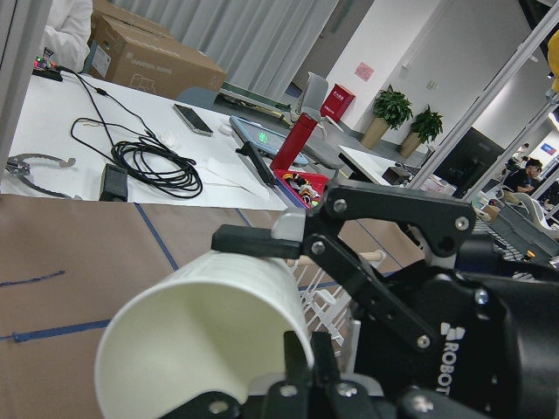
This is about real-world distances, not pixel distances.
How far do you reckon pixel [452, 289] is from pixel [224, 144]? 125.2 cm
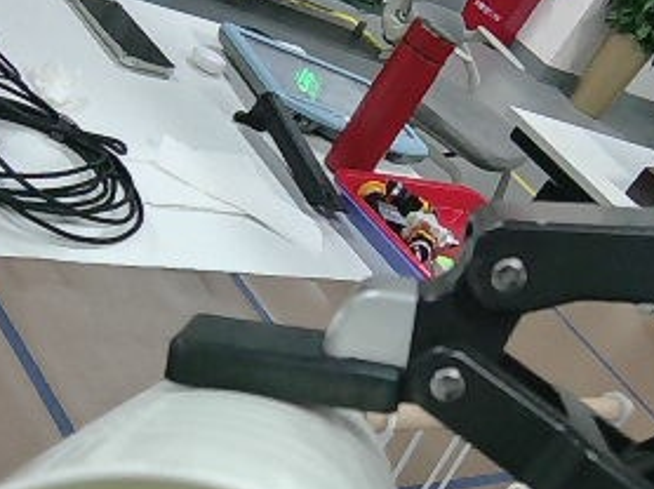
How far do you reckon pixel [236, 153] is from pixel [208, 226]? 20.3 cm
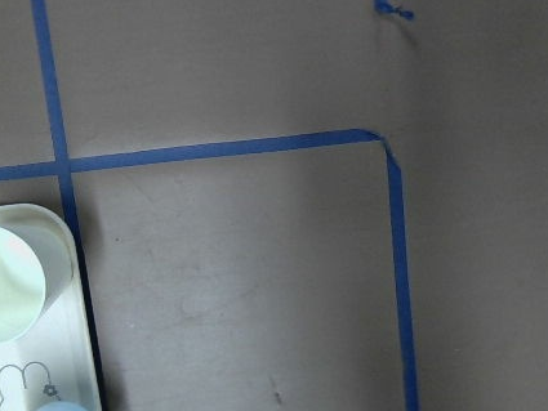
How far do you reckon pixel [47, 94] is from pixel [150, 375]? 22.2 cm
